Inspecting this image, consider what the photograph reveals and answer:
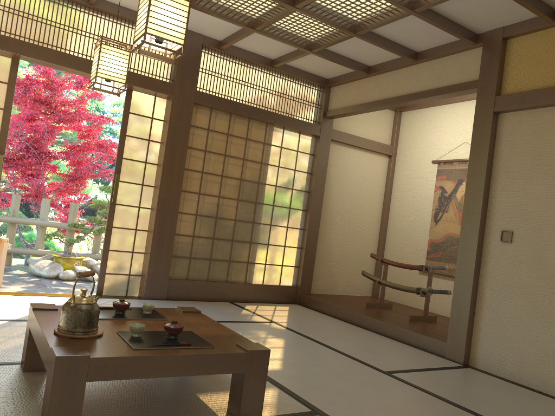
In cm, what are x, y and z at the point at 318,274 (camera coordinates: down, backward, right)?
(91, -651, 55)

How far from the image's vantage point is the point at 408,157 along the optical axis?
6.90 meters

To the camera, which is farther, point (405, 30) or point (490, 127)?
point (405, 30)

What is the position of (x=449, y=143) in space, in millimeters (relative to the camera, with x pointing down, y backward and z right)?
(-847, -6340, 2263)

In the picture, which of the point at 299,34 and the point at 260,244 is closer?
the point at 299,34

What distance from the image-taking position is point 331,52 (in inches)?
212

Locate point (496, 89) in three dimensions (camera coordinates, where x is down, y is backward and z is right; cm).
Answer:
(-104, -424, 193)

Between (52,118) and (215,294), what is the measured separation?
4.21m

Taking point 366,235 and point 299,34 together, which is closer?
point 299,34

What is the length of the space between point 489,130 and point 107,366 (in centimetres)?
367

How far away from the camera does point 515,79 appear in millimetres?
4178

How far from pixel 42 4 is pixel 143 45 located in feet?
8.80

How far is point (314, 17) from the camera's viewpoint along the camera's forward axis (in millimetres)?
4383

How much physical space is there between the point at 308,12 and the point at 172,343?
128 inches

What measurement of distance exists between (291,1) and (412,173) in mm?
3407

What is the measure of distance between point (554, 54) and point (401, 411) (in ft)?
10.1

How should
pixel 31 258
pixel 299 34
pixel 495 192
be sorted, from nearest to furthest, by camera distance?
pixel 495 192
pixel 299 34
pixel 31 258

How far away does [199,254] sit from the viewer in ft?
18.3

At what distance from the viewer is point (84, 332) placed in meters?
2.22

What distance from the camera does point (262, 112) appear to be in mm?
5864

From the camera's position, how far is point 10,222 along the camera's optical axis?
6814 mm

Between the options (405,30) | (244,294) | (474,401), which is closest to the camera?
(474,401)

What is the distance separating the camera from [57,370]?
1.89m
